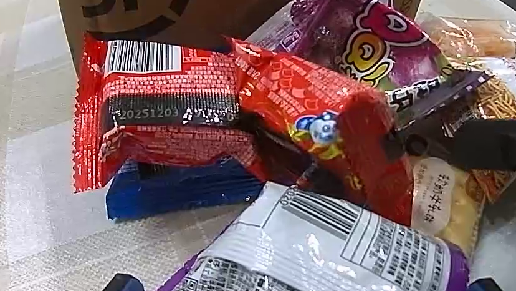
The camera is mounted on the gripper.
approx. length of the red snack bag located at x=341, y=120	10.6 cm
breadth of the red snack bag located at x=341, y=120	3.4 cm
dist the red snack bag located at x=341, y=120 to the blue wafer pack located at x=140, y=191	10.7 cm
